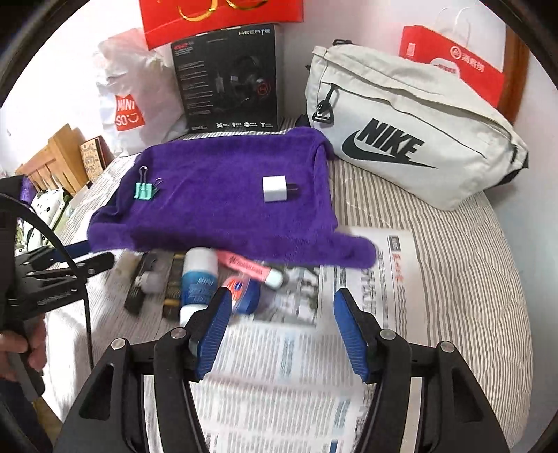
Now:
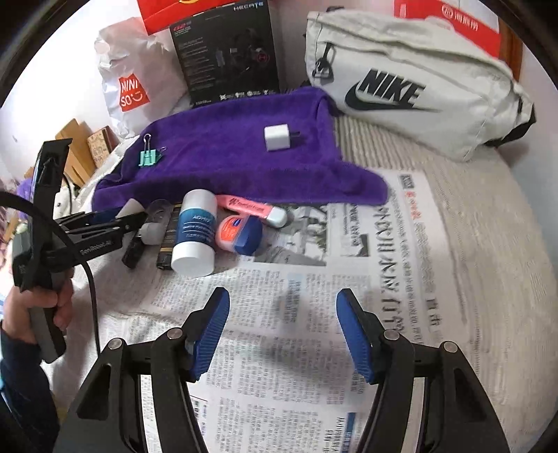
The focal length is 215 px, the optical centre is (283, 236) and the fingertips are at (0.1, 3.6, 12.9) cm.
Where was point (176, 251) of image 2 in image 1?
[184, 314]
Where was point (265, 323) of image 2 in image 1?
[265, 375]
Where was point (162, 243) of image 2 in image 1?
[165, 294]
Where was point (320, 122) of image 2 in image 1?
[317, 175]
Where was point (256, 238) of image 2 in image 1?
[255, 300]
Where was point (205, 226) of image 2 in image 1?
[209, 288]
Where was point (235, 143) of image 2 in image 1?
[232, 187]
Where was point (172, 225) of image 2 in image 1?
[173, 278]
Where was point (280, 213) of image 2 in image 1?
[278, 276]
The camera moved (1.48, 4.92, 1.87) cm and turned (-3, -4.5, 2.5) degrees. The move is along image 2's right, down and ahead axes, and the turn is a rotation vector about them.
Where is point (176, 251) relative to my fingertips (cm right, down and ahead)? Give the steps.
Match in image 1: (184, 314)
Lens distortion: too large to triangulate
Depth ≈ 15.3 cm
Right of the camera ≈ -8.3 cm
Down from the camera ≈ 1.1 cm
From the fingertips = (right, down, depth) − fingertips = (-8.3, 1.1, 15.3) − (0.1, 3.6, 12.9) = (-8.4, -2.5, 2.4) cm
If I closed now, would that point be between the fingertips? no
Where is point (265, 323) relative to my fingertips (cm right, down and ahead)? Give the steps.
Match in image 1: (265, 375)
Lens distortion: too large to triangulate
Depth ≈ 14.4 cm
Right of the camera ≈ -1.3 cm
Down from the camera ≈ 6.2 cm
From the fingertips = (right, down, depth) − fingertips = (-1.3, 6.2, 14.4) − (0.1, 3.6, 12.9) = (-1.4, 2.6, 1.5) cm
If I closed now, would that point be between the fingertips? no
